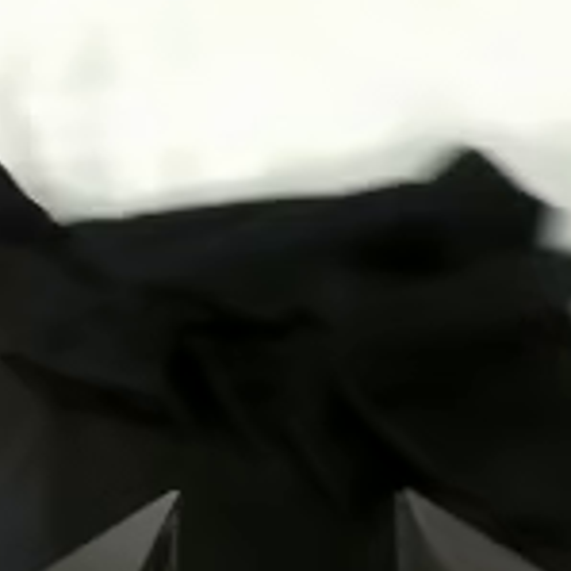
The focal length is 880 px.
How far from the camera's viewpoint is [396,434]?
0.35 metres

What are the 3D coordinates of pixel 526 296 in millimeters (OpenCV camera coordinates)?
(94, 5, 345)

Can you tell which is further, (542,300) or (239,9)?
(239,9)

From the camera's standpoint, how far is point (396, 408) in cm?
35.6

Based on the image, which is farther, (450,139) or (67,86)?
(67,86)

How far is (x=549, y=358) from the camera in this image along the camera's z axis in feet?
1.12

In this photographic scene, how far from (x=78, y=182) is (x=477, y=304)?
29.1 centimetres

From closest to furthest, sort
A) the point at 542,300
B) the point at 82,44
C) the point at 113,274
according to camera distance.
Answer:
the point at 542,300 < the point at 113,274 < the point at 82,44

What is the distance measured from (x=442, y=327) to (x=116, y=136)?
0.26m

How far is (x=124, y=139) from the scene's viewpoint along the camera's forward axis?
1.696 ft

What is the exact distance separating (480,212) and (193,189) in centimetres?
18.2

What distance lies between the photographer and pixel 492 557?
6.04 inches

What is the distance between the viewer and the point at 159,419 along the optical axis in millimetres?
401

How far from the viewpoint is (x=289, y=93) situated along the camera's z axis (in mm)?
440

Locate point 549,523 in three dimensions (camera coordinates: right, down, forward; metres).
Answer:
(0.100, 0.090, 0.328)

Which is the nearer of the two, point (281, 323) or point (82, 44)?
point (281, 323)

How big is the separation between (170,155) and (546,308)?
237mm

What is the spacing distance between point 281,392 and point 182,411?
4.9cm

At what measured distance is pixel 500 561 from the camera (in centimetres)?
15.2

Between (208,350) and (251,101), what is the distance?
13.7 centimetres

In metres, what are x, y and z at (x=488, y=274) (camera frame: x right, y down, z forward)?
(0.081, -0.004, 0.351)

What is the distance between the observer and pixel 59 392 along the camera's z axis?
0.43 m

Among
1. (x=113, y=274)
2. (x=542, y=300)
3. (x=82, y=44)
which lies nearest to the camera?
(x=542, y=300)
